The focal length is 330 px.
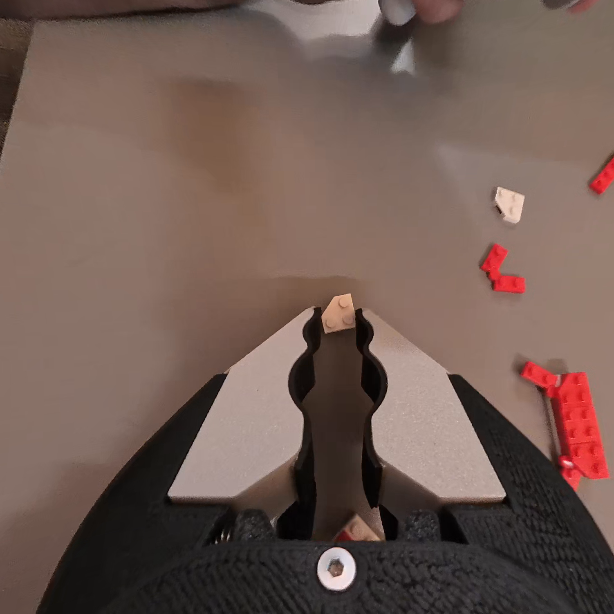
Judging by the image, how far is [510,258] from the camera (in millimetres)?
170

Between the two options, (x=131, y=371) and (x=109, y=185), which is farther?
(x=109, y=185)

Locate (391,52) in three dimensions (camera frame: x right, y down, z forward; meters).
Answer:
(0.052, -0.149, 0.209)

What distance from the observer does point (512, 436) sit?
0.069 meters

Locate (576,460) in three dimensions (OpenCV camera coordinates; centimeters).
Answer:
(12.2, 7.0, 13.0)

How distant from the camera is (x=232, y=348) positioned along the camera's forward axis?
156 millimetres

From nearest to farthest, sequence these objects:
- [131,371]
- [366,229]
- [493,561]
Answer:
[493,561], [131,371], [366,229]

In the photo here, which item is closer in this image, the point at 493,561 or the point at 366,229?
the point at 493,561

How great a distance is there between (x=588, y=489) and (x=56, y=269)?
27.0 cm

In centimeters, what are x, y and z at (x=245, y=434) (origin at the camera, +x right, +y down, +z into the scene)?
(-1.4, 3.1, 7.6)

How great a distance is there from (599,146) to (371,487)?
0.797 feet

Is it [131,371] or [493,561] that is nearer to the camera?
[493,561]

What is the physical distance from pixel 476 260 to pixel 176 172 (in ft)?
0.530

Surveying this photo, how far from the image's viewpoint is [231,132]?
191 millimetres

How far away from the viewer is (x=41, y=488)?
0.138m

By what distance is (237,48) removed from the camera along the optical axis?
208 mm

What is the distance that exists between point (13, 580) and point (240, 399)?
13.2 centimetres

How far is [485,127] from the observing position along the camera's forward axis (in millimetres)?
195

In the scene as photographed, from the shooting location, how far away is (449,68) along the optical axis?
207 mm

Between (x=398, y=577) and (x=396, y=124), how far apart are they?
0.691 feet

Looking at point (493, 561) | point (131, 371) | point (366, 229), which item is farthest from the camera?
point (366, 229)

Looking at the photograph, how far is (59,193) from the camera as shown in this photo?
179mm

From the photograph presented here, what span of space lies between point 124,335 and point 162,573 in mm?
128
